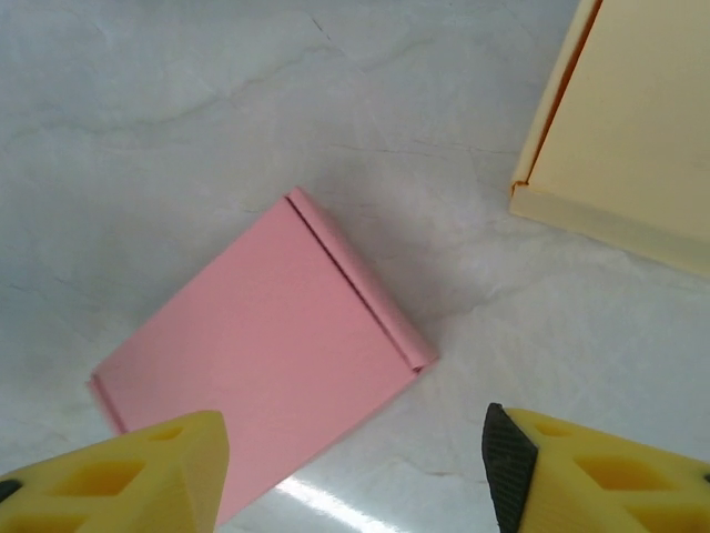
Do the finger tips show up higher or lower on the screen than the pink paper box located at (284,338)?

The finger tips are lower in the image.

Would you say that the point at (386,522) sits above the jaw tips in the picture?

No.

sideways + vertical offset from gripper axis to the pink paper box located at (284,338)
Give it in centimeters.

You'd move 3.2 cm to the left and 4.4 cm down.

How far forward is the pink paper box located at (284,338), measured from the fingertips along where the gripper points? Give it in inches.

3.8 in ahead.

